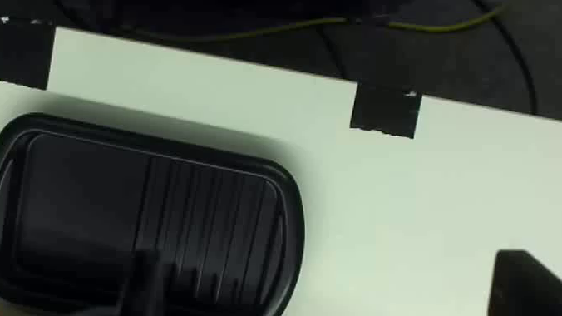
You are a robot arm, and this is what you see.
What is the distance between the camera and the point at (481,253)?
The depth is 50.8 cm.
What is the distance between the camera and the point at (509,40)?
The depth is 137.6 cm.
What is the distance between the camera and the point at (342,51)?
The depth is 136.6 cm.
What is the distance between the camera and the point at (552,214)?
The depth is 50.7 cm.
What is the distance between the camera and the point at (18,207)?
The depth is 48.1 cm.
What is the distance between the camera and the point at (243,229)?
The depth is 49.1 cm.
